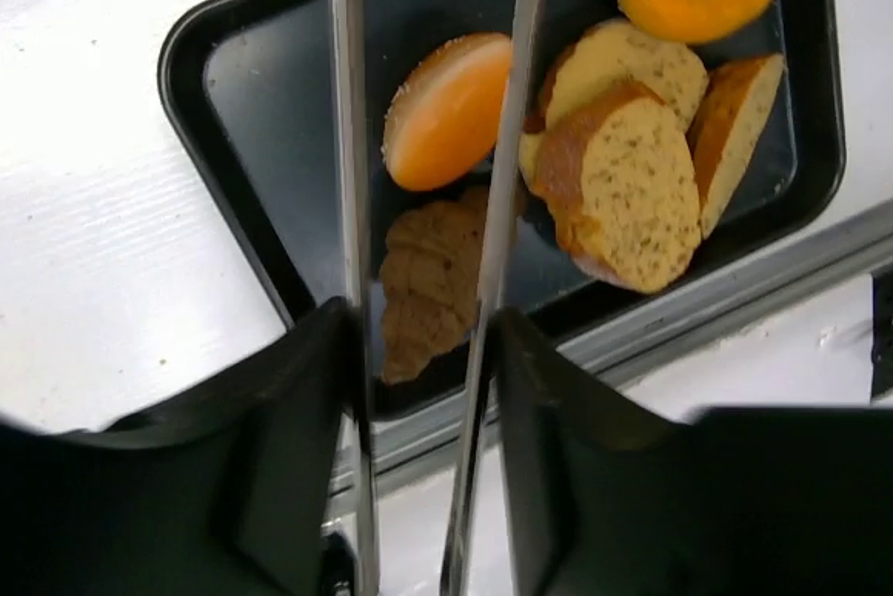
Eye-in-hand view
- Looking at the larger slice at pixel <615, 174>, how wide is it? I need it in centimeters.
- Around 7.6 cm
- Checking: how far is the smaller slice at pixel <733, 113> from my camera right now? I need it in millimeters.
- Around 311 mm
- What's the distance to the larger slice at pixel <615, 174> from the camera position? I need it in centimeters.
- Around 30.2 cm
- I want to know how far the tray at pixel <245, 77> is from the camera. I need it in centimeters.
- Around 28.8 cm
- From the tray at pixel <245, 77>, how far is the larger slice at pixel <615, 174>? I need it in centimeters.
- Around 18.6 cm
